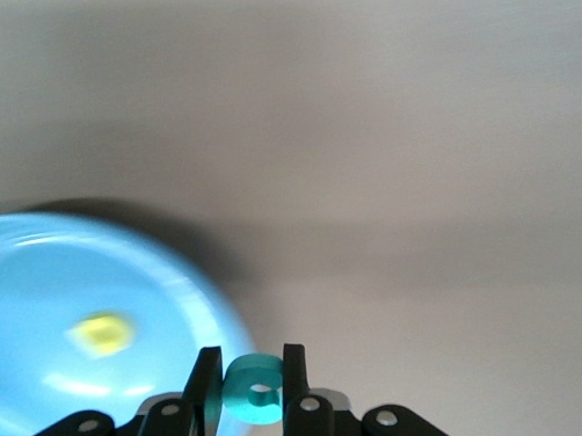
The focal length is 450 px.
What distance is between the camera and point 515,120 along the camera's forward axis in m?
0.198

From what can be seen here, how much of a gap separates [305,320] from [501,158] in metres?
0.131

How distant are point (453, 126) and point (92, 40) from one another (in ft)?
0.533

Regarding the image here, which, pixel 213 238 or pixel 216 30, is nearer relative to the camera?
pixel 216 30

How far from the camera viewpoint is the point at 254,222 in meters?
0.226

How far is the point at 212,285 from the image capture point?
0.244 m

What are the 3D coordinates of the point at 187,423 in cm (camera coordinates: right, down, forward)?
(-2.6, 5.1, 11.2)

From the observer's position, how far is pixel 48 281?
0.787ft

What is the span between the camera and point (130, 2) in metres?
0.180

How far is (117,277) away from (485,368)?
21.5 centimetres

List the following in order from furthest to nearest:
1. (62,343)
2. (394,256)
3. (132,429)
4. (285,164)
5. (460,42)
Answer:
(62,343), (394,256), (285,164), (460,42), (132,429)

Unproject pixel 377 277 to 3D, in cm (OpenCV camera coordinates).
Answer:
(4.5, 3.1, 23.9)

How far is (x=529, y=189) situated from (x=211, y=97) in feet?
0.505

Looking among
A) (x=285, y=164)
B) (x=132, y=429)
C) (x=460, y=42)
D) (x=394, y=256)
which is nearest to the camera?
(x=132, y=429)

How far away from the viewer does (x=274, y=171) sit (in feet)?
0.697

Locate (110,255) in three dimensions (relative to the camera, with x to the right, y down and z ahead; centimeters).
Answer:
(-9.3, 1.9, 22.9)

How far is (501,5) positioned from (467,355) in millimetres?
186

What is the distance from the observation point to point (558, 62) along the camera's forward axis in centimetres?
18.6

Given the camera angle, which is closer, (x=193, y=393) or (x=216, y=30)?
(x=193, y=393)

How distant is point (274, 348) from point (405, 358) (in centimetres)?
7.6

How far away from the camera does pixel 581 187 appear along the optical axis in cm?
21.2

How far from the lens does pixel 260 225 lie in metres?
0.227
